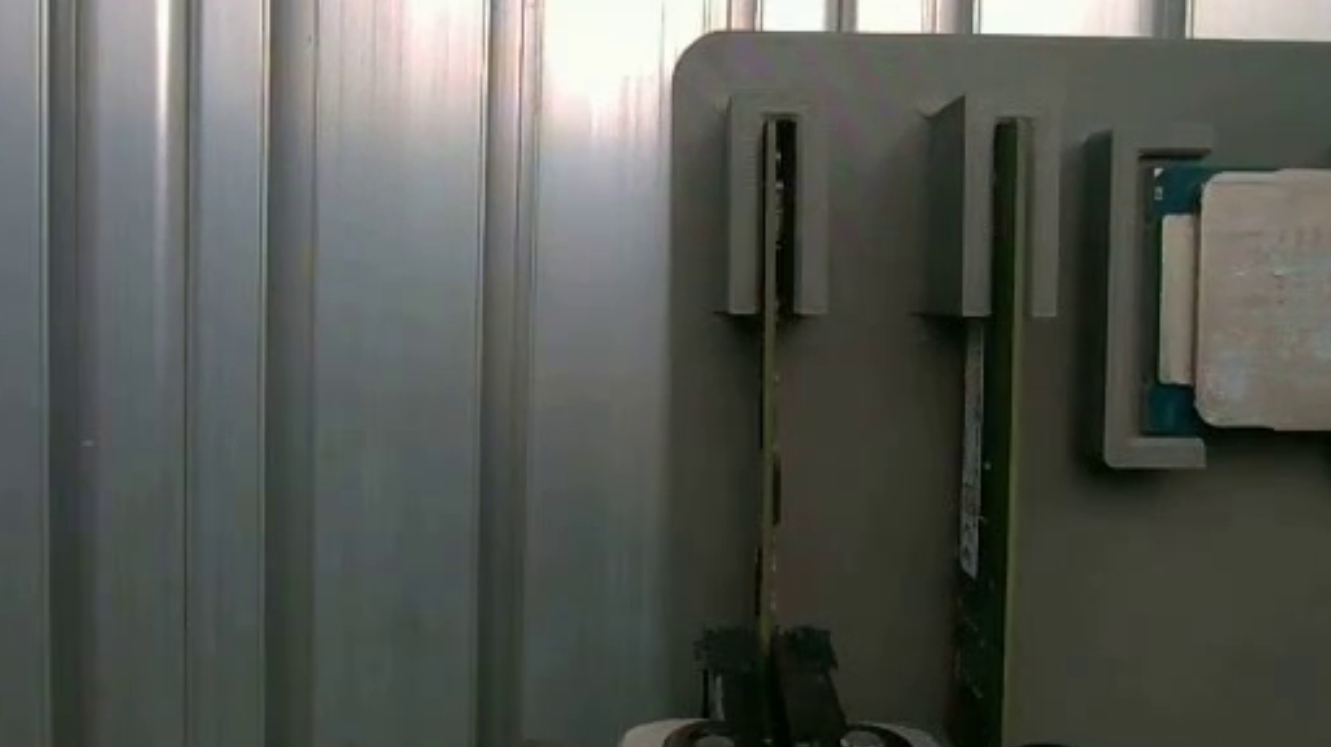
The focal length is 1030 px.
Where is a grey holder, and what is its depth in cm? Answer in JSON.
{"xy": [875, 481], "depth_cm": 18.2}
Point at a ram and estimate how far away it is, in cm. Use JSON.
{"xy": [769, 351], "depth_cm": 16.5}
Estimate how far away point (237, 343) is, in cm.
18.4
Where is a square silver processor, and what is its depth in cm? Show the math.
Pixel: (1311, 294)
Endpoints: (1302, 172), (1302, 429)
Span in pixels = 429 - 172 = 257 px
Physical span ~ 4.3 cm
Depth = focal length * physical span / span in pixels = 1030 * 4.3 / 257 = 17.2 cm
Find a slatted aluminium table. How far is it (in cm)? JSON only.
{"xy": [252, 351], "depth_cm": 18.5}
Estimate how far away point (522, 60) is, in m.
0.19
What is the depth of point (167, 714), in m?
0.19
